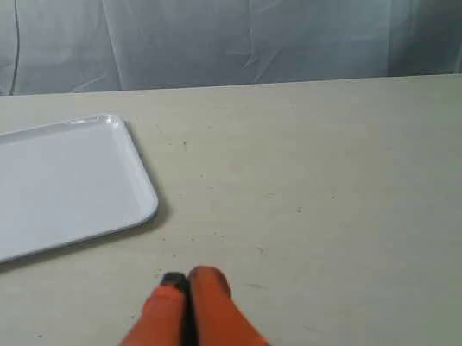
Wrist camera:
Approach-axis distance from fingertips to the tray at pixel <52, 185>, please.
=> ~348 millimetres
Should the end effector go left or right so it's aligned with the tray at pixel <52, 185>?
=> left
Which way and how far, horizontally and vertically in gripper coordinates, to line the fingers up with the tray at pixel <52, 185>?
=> left by 145 millimetres; down by 90 millimetres
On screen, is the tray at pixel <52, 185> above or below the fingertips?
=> above
